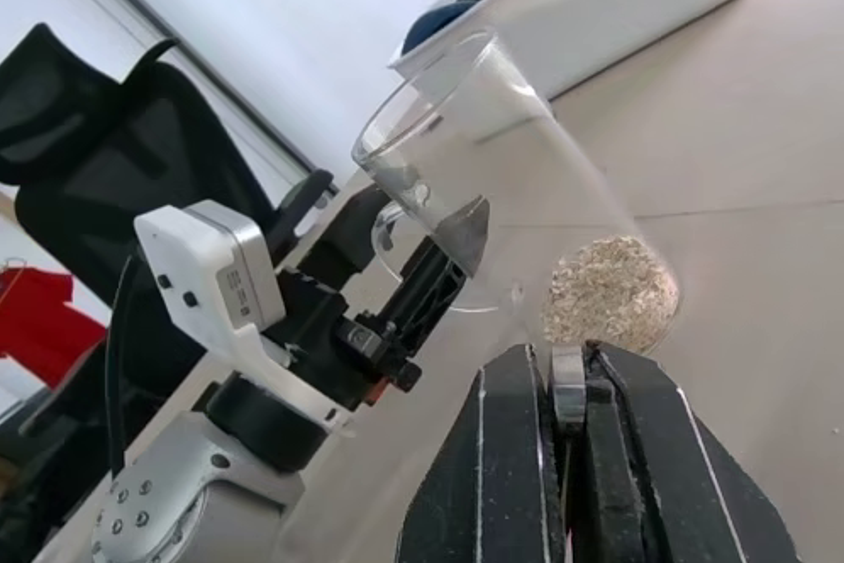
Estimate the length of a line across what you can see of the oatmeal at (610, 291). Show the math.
Physical size ≈ 4.6 cm
Endpoints: (551, 284), (675, 299)
Size in the image = √((675 − 551)² + (299 − 284)²) = 125 px
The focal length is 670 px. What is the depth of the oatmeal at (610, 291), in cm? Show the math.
Depth = focal length × physical size ÷ size in the image = 670 × 4.6 ÷ 125 = 24.7 cm
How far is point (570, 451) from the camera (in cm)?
7.7
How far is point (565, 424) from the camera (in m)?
0.076
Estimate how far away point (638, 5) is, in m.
0.400
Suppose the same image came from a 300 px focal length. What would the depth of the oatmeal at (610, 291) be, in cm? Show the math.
Depth = focal length × physical size ÷ size in the image = 300 × 4.6 ÷ 125 = 11.0 cm
